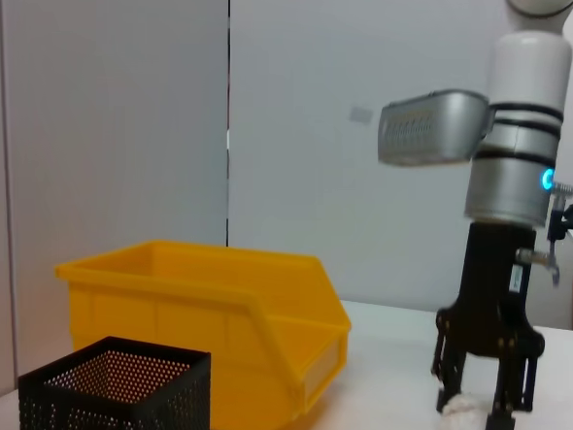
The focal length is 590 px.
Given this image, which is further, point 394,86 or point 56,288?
point 394,86

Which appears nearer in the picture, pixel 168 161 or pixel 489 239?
pixel 489 239

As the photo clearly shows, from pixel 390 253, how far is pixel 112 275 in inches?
18.16

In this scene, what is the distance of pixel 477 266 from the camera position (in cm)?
42.5

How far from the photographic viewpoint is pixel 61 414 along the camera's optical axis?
28.4 cm

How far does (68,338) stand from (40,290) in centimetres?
6.8

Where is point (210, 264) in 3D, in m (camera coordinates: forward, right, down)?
(0.579, -0.075, 0.049)

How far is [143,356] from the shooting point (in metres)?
0.349

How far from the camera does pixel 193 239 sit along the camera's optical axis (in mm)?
820

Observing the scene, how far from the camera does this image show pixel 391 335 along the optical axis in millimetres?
704

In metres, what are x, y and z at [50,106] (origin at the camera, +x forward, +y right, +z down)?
(0.555, -0.220, -0.102)

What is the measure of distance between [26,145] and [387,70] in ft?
1.569

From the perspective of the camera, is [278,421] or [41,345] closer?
[278,421]

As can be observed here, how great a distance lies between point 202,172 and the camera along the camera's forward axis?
830 mm

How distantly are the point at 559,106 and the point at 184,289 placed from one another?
0.298 metres

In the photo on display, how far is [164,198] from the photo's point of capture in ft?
2.435

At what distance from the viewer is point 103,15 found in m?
0.618
